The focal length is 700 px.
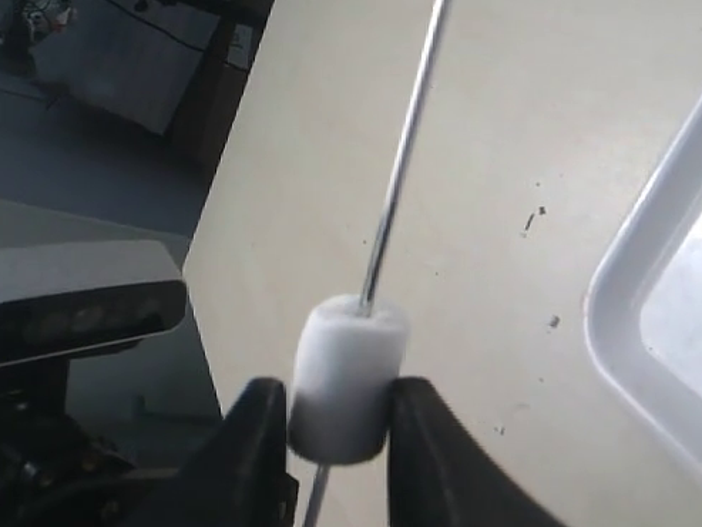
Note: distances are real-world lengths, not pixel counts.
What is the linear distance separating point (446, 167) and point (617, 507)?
0.640ft

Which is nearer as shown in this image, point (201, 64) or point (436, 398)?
point (436, 398)

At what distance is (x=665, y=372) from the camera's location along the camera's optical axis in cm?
23.2

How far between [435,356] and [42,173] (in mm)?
1393

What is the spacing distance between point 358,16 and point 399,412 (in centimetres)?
47.7

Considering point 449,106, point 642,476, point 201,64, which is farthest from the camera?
point 201,64

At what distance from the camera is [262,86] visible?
724mm

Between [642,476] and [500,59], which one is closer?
[642,476]

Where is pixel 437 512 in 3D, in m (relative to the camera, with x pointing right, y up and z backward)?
(0.010, -0.028, -0.080)

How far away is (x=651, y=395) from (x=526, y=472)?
7.1 cm

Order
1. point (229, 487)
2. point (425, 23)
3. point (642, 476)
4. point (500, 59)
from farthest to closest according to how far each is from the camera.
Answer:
point (425, 23)
point (500, 59)
point (642, 476)
point (229, 487)

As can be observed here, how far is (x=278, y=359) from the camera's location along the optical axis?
0.534 metres

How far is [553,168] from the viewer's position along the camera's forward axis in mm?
304

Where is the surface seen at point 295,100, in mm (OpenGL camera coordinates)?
(-50, 146, -624)

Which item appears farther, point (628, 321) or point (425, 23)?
point (425, 23)

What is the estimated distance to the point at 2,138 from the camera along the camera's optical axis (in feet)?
5.255

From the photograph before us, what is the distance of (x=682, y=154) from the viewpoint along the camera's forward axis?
237 mm

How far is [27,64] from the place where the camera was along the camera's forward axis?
2.095 m

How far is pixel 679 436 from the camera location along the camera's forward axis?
219 millimetres

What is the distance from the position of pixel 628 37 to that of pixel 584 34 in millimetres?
27

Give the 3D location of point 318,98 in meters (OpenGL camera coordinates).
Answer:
(-0.027, 0.136, -0.575)

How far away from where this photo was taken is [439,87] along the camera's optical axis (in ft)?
1.323

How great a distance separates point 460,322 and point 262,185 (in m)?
0.358
